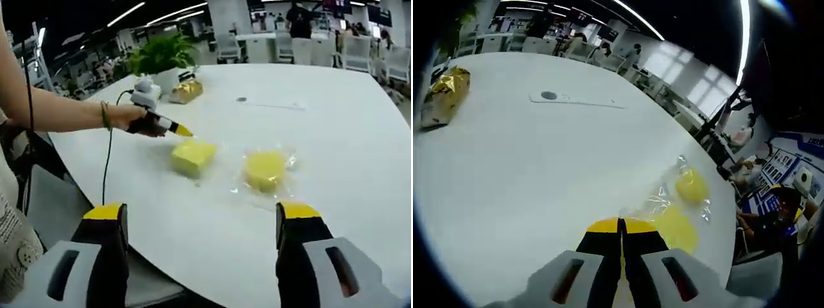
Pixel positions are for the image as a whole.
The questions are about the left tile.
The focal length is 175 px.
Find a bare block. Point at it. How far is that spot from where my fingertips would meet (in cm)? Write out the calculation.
Where the fingertips would meet: at (216, 200), depth ≈ 12.8 cm
Bare block: at (193, 156), depth ≈ 38.1 cm
Ahead = object depth − fingertip depth = 38.1 − 12.8 = 25.3 cm
Right of the fingertips ≈ -3.0 cm
Down from the fingertips ≈ 0.6 cm
Straight-line distance = √(ahead² + right² + down²) = √(25.3² + (-3.0)² + 0.6²) = 25.5 cm
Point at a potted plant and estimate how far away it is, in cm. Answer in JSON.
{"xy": [160, 55], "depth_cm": 77.7}
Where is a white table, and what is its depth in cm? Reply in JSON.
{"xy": [349, 148], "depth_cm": 31.8}
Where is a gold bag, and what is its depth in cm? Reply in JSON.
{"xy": [186, 89], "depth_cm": 74.6}
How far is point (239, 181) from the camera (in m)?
0.347
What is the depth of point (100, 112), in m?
0.369
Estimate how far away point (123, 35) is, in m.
4.536
